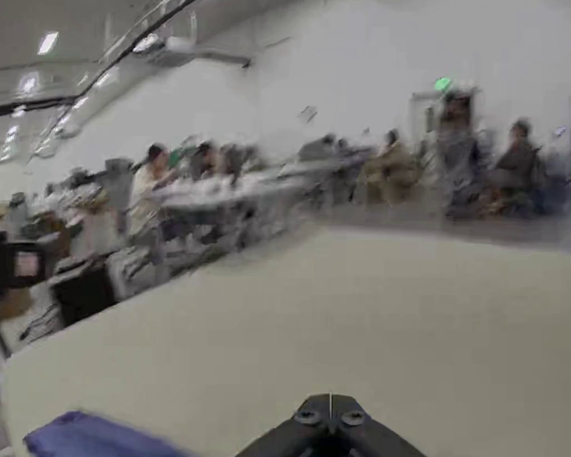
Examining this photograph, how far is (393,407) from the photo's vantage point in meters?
0.41

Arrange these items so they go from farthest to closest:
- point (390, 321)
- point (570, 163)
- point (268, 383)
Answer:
point (570, 163)
point (390, 321)
point (268, 383)

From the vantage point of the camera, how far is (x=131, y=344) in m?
0.71

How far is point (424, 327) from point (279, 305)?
14.95 inches

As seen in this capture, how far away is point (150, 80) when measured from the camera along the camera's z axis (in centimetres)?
854.8

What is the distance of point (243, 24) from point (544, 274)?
33.042 ft

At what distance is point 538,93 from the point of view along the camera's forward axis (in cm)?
461.4

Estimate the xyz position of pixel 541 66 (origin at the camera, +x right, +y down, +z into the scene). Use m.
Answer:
(4.951, -3.482, 4.392)

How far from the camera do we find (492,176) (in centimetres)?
342.4

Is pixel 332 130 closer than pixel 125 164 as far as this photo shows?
No

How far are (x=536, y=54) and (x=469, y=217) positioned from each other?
4.54 m

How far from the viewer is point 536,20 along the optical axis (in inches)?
160.80

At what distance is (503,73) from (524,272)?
6.51 m

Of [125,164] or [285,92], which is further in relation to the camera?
[285,92]

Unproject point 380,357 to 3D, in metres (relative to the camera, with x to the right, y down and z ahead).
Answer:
(0.176, 0.243, 0.542)

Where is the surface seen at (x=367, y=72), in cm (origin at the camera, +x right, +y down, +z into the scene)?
(180.4, -370.2, 671.1)

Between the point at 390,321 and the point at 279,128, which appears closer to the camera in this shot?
the point at 390,321

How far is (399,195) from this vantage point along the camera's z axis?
5223mm

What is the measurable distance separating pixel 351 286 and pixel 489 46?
693.2 cm

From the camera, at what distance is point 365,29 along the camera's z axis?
640.2cm

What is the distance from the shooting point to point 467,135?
3.08 m

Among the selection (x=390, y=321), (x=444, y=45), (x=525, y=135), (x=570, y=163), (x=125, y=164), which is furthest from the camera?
(x=444, y=45)

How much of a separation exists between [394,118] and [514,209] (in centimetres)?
395.6
